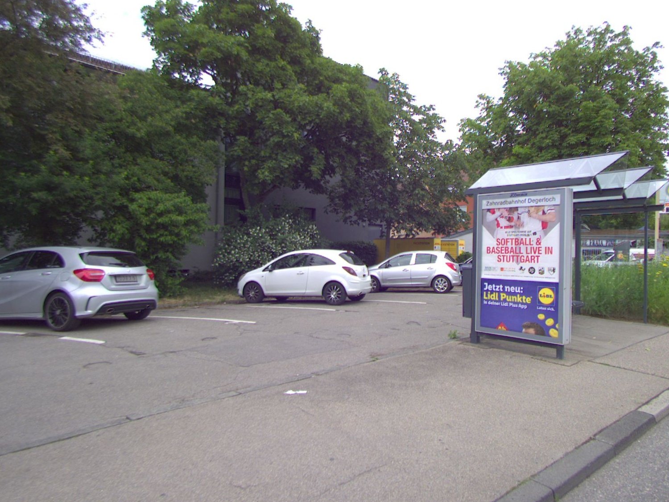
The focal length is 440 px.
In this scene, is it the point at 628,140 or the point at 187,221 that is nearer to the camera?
the point at 187,221

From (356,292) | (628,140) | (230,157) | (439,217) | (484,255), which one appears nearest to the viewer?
(484,255)

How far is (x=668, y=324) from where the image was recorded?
8495mm

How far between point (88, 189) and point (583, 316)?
38.1 ft

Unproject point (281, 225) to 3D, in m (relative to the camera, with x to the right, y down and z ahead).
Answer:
(-1.83, -0.86, 15.64)

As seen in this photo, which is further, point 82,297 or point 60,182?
point 60,182

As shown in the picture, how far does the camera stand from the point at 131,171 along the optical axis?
39.5 feet

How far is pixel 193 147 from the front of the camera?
44.4 ft

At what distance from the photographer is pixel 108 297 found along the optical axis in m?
7.74

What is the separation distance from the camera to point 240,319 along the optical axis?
895 centimetres

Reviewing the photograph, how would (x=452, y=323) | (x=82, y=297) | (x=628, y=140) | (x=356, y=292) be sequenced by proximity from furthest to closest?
(x=628, y=140), (x=356, y=292), (x=452, y=323), (x=82, y=297)

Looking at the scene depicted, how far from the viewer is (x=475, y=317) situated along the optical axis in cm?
667

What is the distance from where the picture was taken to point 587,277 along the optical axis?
9.79 m

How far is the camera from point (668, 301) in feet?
28.8

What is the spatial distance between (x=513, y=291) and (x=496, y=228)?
0.91 meters

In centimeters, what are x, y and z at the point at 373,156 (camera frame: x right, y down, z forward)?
(153, -346, 1685)

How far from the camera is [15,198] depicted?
10.1m

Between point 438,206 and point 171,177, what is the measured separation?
39.7 ft

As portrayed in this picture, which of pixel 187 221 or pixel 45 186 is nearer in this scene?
pixel 45 186

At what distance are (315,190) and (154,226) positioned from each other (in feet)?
32.1

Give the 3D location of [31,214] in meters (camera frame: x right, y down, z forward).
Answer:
(-7.43, -0.86, 11.33)

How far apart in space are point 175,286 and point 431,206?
419 inches

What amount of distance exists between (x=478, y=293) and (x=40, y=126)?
10.4 metres
